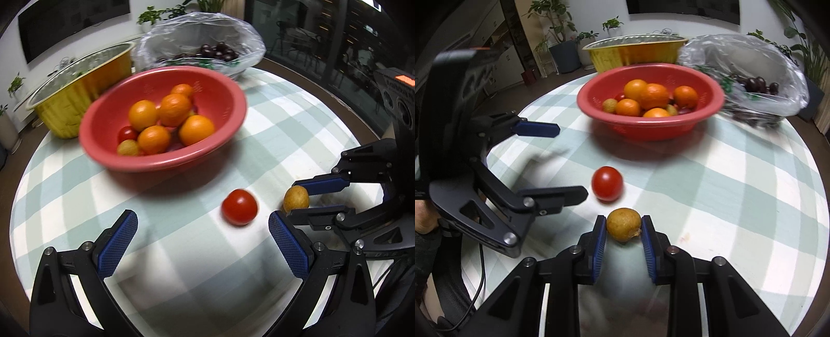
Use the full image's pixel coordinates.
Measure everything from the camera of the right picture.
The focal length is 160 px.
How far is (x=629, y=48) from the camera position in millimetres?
206

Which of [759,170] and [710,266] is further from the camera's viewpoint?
[759,170]

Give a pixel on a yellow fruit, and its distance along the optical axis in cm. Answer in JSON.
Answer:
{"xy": [623, 224], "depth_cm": 11.0}

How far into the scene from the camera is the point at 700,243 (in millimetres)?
120

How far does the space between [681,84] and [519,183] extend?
298mm

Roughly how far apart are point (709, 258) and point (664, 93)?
18.3 centimetres

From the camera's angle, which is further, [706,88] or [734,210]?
[706,88]

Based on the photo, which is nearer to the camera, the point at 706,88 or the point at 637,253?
the point at 637,253

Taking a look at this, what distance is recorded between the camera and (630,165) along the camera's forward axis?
7.04 inches

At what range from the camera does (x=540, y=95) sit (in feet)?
5.462

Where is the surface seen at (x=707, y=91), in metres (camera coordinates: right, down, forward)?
(0.118, -0.123, 0.174)

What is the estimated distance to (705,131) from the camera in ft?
0.626

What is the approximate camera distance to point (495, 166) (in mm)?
230

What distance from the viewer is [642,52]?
214 millimetres

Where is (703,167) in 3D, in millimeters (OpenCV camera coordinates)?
(90, -14, 161)

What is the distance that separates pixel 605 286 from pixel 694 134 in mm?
203

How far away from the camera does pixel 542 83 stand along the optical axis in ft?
6.426

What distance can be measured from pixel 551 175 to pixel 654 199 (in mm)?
131

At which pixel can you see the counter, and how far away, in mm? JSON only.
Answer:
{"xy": [726, 194], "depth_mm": 139}
